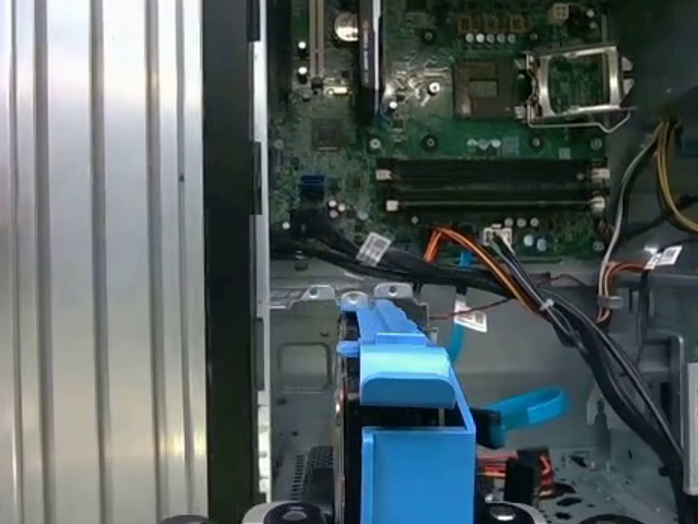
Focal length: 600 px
Depth of the spot at pixel (143,212) minus depth of the spot at pixel (605,373), in cm? about 10.2 centimetres
Find the depth of the spot at pixel (227,445). In cm, please. about 25.3 centimetres
For the spot at pixel (464,452) and the spot at pixel (457,186), which is farther from the camera? the spot at pixel (457,186)
Hey, which is nearer the camera, the spot at pixel (509,446) or the spot at pixel (225,268)? the spot at pixel (225,268)
